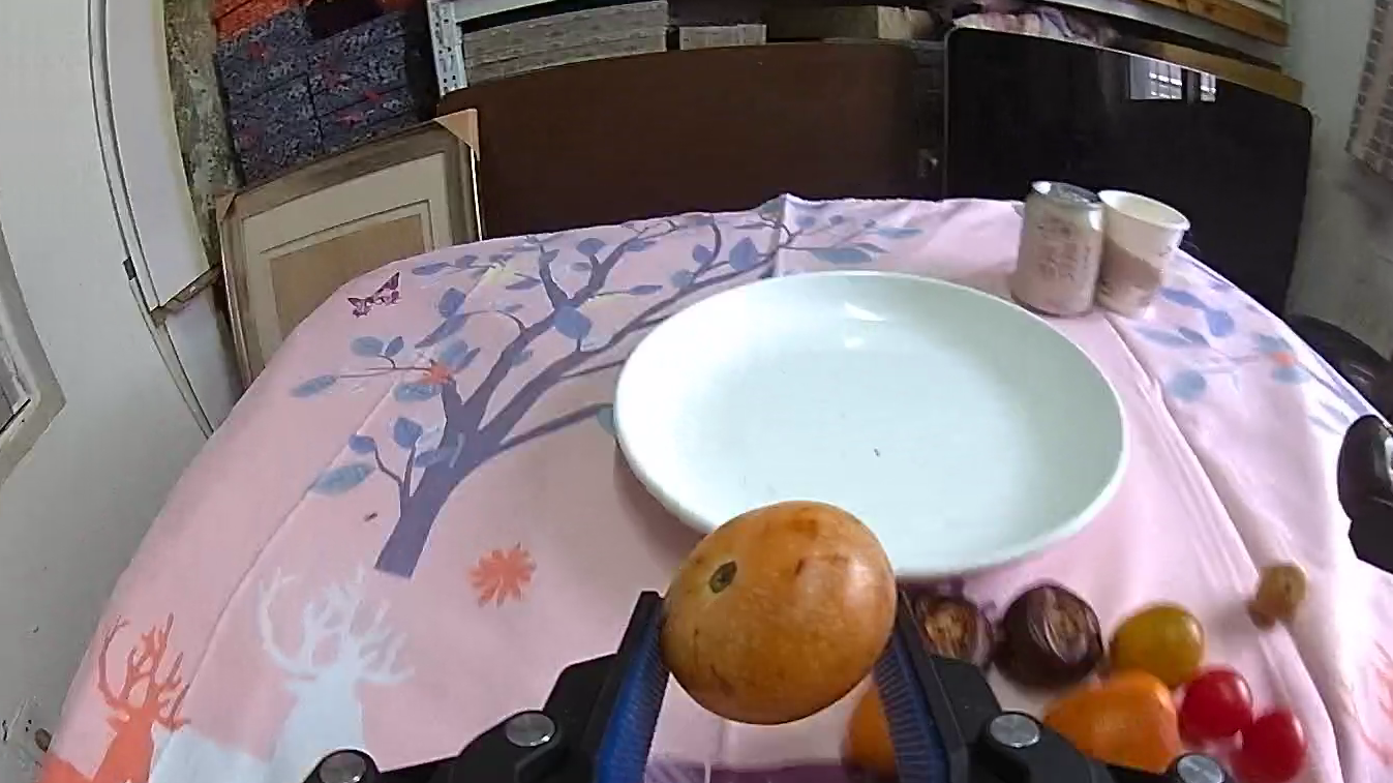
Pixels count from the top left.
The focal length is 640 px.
Ranking the orange-yellow round fruit @ x=780, y=610 and the small yellowish fruit @ x=1278, y=592 by distance from the camera, which comes out farther? Tell me briefly.
the small yellowish fruit

Can you estimate how wide the orange-yellow round fruit @ x=780, y=610 actually is in millimetres? A rough figure will do. Tell me briefly.
Just about 42 millimetres.

What's the camera's distance to the white plate in millimetres? A rough figure will do. Tell me briefly.
I'd estimate 332 millimetres.

